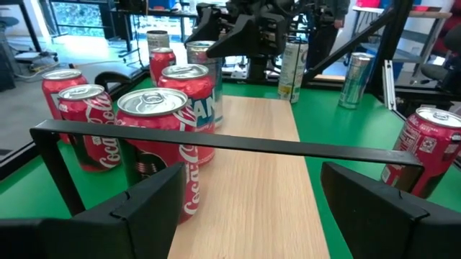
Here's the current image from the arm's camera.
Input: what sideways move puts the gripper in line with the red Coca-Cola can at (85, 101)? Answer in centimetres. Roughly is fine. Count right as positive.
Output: -20
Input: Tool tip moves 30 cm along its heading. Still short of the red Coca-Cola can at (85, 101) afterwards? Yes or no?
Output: no
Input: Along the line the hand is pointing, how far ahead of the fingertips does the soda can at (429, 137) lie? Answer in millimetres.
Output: 176
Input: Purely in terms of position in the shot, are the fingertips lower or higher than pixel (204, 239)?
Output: higher
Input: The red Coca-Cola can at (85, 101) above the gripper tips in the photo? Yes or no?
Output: yes
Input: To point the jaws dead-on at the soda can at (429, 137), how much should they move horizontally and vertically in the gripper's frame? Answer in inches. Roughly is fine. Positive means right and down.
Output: +9, +2
